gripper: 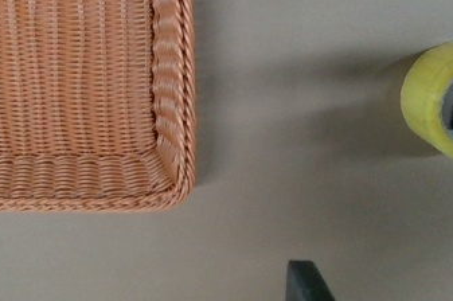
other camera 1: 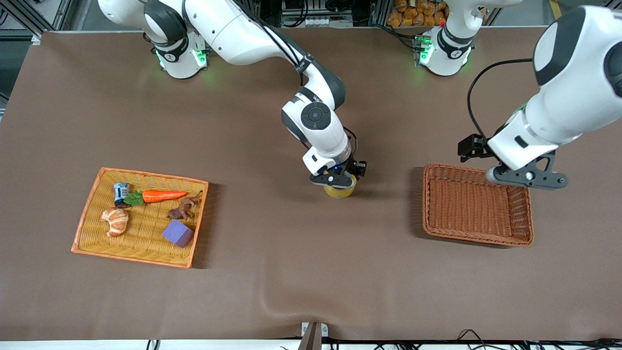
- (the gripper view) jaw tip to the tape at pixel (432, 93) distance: 40.6 cm
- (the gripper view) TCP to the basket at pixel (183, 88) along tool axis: 30.6 cm
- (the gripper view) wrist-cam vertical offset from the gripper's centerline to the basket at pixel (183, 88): 3.9 cm up
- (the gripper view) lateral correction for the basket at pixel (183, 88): 2.4 cm to the right
